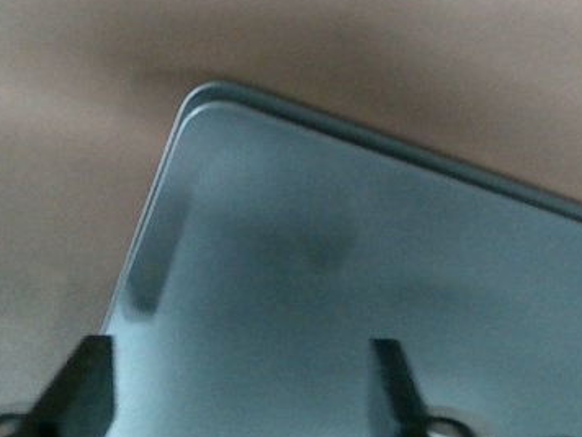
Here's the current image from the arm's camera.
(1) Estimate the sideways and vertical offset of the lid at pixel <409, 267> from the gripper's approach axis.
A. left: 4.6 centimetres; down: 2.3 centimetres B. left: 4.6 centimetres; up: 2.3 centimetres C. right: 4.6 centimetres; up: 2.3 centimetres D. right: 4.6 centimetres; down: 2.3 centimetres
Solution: C
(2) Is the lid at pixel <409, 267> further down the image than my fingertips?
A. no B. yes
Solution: A
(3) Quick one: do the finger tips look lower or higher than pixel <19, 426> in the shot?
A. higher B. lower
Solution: A
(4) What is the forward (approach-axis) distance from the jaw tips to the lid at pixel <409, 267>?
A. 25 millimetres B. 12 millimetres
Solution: B
